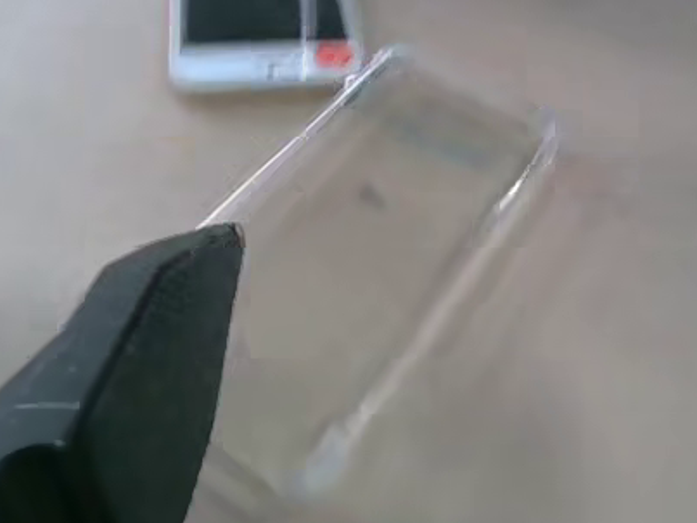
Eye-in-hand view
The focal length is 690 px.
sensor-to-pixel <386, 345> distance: 5.7 inches.
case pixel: <383, 257>
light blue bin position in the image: Not in frame.
